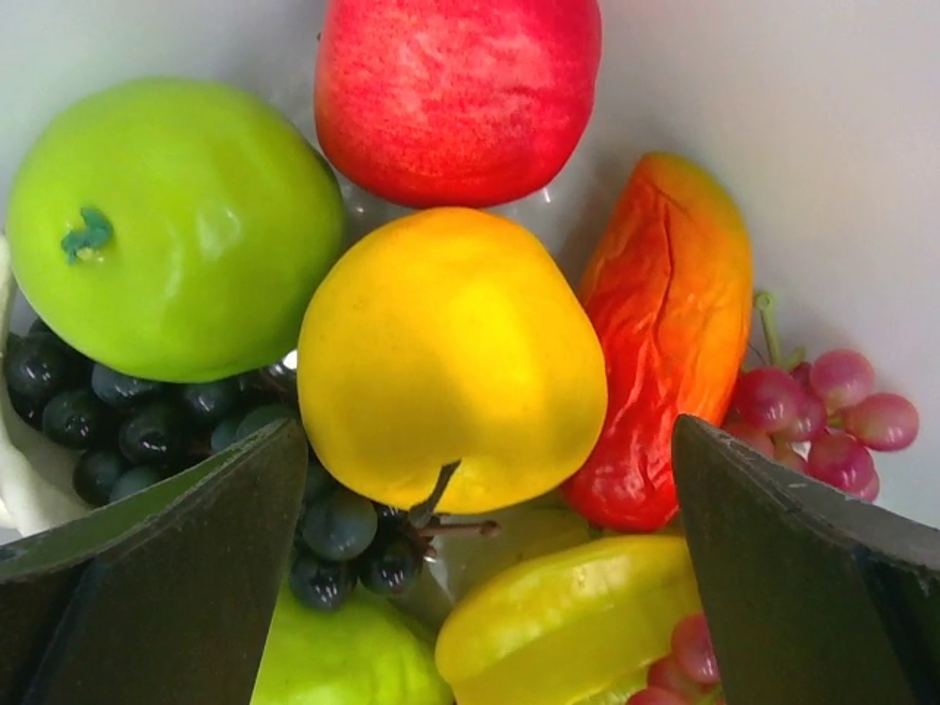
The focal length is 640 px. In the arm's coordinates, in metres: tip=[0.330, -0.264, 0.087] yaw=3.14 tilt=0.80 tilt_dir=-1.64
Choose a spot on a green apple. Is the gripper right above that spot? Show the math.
Green apple: pixel (171, 221)
Where the gripper would land: (486, 433)
Gap right in the picture ≈ -0.068 m
Gap up in the picture ≈ 0.049 m
Picture right, in the arm's axes = (cos(yaw), sin(yaw)) = (cos(3.14), sin(3.14)) = (-1.000, 0.002)
Picture up, in the arm's axes = (-sin(yaw), cos(yaw)) = (-0.002, -1.000)
Move = gap right · picture right + gap up · picture up = -0.068 · (-1.000, 0.002) + 0.049 · (-0.002, -1.000) = (0.068, -0.049) m
Goal = tip + move = (0.330, -0.264) + (0.068, -0.049) = (0.398, -0.313) m
Distance to move = √(0.068² + (-0.049)²) = 0.084 m
Lined up (within 0.02 m)? 0.084 ≥ 0.02, so no
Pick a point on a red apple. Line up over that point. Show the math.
Red apple: pixel (456, 88)
Where the gripper would land: (486, 433)
Gap right in the picture ≈ -0.006 m
Gap up in the picture ≈ 0.078 m
Picture right, in the arm's axes = (cos(yaw), sin(yaw)) = (cos(3.14), sin(3.14)) = (-1.000, 0.002)
Picture up, in the arm's axes = (-sin(yaw), cos(yaw)) = (-0.002, -1.000)
Move = gap right · picture right + gap up · picture up = -0.006 · (-1.000, 0.002) + 0.078 · (-0.002, -1.000) = (0.006, -0.078) m
Goal = tip + move = (0.330, -0.264) + (0.006, -0.078) = (0.336, -0.342) m
Distance to move = √(0.006² + (-0.078)²) = 0.078 m
Lined up before moving (within 0.02 m)? 0.078 ≥ 0.02, so no
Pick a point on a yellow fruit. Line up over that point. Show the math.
Yellow fruit: pixel (448, 338)
Where the gripper would land: (486, 433)
Gap right in the picture ≈ -0.009 m
Gap up in the picture ≈ 0.023 m
Picture right, in the arm's axes = (cos(yaw), sin(yaw)) = (cos(3.14), sin(3.14)) = (-1.000, 0.002)
Picture up, in the arm's axes = (-sin(yaw), cos(yaw)) = (-0.002, -1.000)
Move = gap right · picture right + gap up · picture up = -0.009 · (-1.000, 0.002) + 0.023 · (-0.002, -1.000) = (0.009, -0.023) m
Goal = tip + move = (0.330, -0.264) + (0.009, -0.023) = (0.339, -0.287) m
Distance to move = √(0.009² + (-0.023)²) = 0.025 m
Lined up before moving (within 0.02 m)? 0.025 ≥ 0.02, so no
